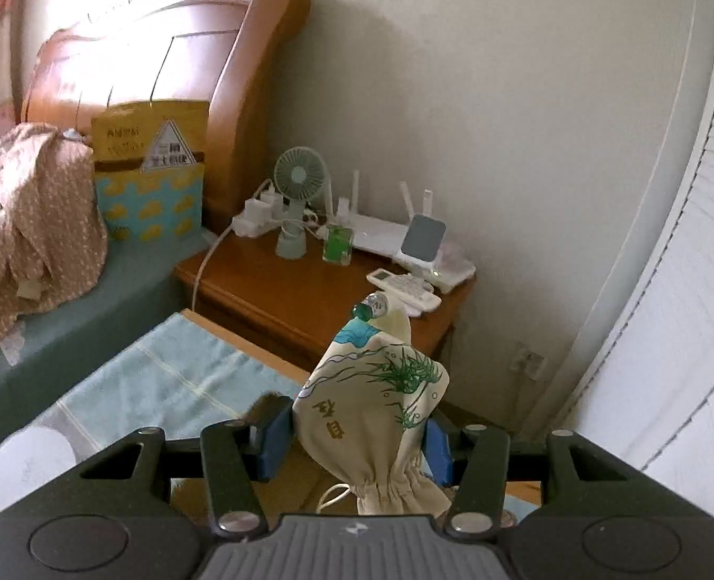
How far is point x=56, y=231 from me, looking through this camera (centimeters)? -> ~62.4 centimeters
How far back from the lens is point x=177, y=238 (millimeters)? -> ~805 millimeters
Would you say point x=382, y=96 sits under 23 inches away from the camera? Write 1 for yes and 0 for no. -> 0
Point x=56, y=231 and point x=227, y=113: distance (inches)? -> ~17.0 inches
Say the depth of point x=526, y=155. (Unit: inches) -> ~27.4 inches
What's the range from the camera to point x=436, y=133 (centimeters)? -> ~76.5 centimeters
